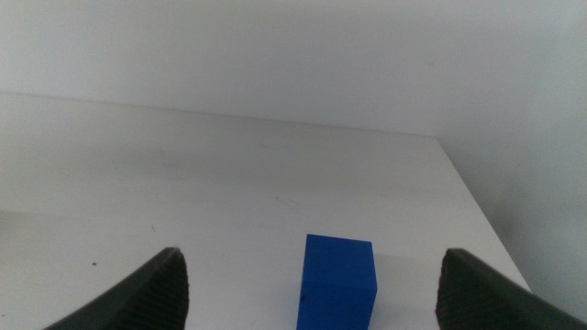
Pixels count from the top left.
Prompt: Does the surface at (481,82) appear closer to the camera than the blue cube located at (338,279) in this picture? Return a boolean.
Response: False

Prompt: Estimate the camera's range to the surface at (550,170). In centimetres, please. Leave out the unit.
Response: 57.8

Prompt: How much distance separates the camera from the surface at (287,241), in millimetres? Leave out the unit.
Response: 380

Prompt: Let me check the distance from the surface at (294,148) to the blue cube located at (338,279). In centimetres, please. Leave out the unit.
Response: 31.7

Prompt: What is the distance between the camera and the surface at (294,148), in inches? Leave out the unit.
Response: 22.4

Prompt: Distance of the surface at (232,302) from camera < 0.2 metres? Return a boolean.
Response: False

